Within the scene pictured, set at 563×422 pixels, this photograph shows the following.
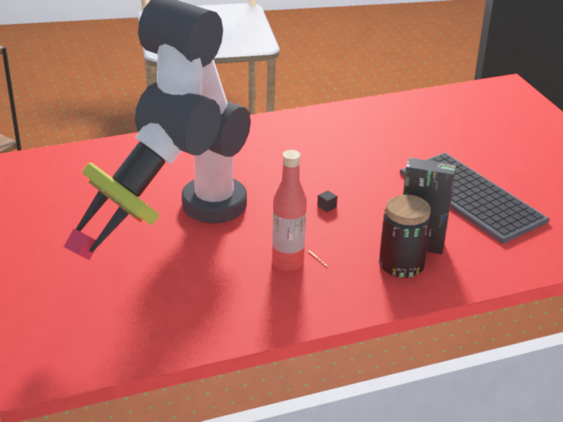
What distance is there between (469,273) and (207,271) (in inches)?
18.97

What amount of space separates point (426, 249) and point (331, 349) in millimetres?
976

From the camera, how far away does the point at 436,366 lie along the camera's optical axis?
50.95 inches

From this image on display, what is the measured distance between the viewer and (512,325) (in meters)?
2.79

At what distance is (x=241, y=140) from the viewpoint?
1.85m

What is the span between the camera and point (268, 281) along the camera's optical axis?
175.9cm

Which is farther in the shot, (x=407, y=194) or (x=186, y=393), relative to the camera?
(x=186, y=393)

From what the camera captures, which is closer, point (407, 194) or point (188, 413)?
point (407, 194)

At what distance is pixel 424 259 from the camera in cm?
177.1

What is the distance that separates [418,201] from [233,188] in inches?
15.35

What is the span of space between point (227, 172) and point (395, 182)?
379mm

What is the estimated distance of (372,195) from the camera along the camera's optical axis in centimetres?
199.9

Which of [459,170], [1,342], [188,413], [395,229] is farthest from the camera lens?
[188,413]

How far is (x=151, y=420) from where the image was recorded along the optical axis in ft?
8.05

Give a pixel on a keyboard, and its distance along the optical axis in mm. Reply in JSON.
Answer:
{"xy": [489, 204], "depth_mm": 1951}

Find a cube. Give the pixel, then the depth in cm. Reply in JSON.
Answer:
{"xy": [79, 244], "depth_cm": 160.8}

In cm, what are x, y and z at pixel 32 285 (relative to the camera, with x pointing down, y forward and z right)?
(13.2, 173.5, -44.4)

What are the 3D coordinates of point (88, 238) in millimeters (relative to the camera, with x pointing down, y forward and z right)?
(45, 1609, -319)

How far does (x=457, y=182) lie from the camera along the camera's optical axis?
2014 mm
